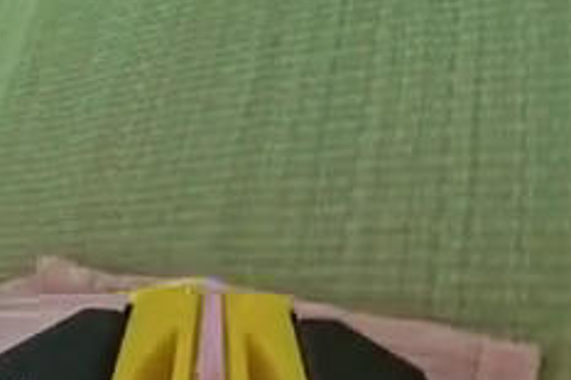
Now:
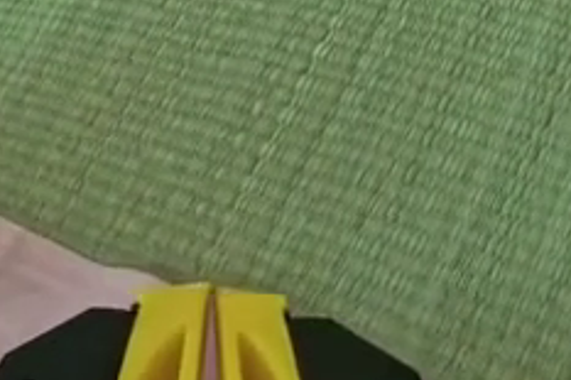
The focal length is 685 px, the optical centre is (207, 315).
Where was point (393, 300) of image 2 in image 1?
[205, 180]
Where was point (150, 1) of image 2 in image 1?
[47, 84]
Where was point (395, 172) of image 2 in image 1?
[194, 115]
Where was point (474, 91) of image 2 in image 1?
[230, 53]
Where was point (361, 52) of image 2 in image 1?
[165, 60]
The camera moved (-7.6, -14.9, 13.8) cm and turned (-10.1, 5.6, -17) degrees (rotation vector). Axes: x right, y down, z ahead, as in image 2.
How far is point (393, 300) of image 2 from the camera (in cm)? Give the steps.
Match in image 1: (205, 180)
Lens distortion: small
Without the rotation = (205, 180) rotated by (10.1, -5.6, 17) degrees = (197, 45)
Disparity in y = 45 - 300 = -255 px
Pixels from centre = 45 - 315 = -270 px
Depth = (focal length * move down - pixels from centre * move ahead) / disparity = (685 * (-14.9) - (-270) * 13.8) / (-255) = (-10206.5 - (-3726)) / (-255) = -6480.5 / (-255) = 25.4 cm
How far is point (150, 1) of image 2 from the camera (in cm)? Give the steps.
Match in image 1: (47, 84)
Lens distortion: too large to triangulate
Depth ≈ 34.1 cm
